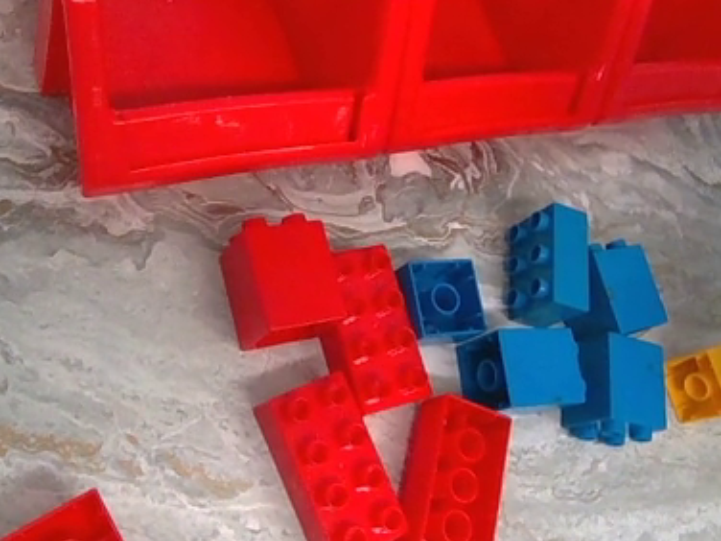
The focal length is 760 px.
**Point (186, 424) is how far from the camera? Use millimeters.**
265 mm

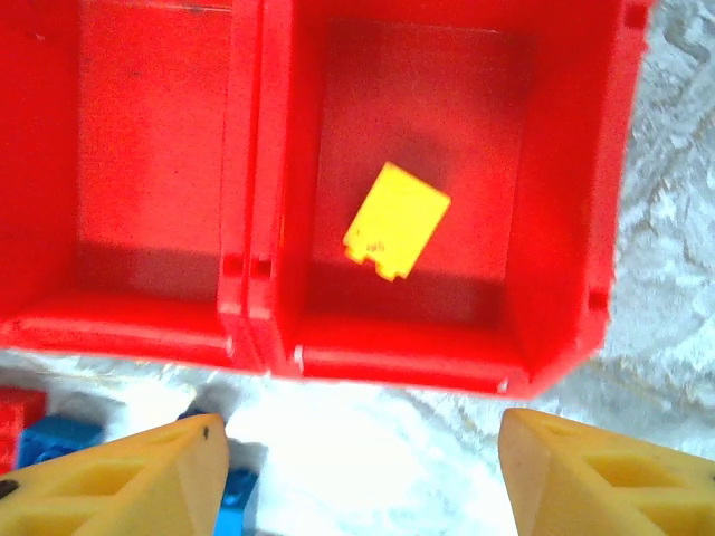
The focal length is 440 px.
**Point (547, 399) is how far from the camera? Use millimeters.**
229 mm

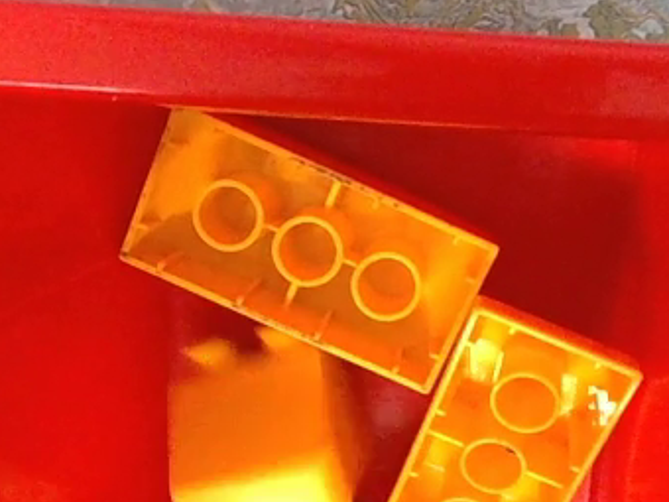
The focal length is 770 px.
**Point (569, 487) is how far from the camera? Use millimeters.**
140 mm

